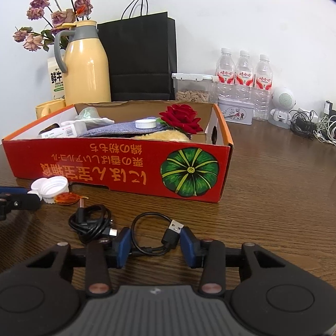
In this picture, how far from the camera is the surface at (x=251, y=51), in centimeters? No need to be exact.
Around 52 cm.
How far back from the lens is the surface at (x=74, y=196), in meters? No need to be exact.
Around 0.21 m.
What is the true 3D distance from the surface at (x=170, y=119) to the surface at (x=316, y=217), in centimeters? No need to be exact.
Around 23 cm.
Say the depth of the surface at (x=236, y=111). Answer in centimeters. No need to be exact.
Around 51 cm.
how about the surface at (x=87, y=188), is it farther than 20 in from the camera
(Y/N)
N.
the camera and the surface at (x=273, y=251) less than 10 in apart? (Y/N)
Y.
